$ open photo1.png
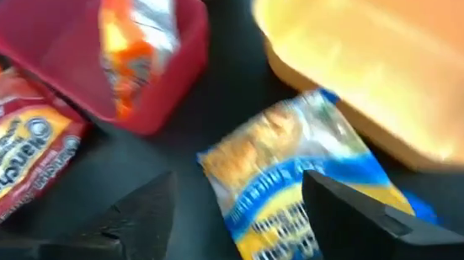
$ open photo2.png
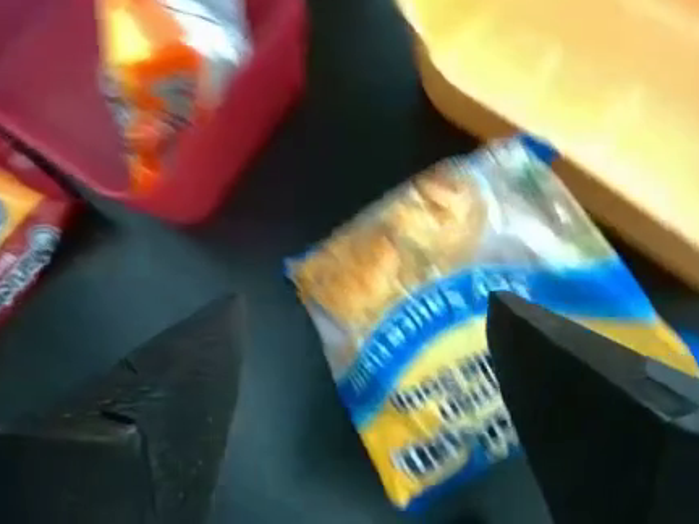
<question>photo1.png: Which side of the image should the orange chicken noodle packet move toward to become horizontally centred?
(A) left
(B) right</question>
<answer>B</answer>
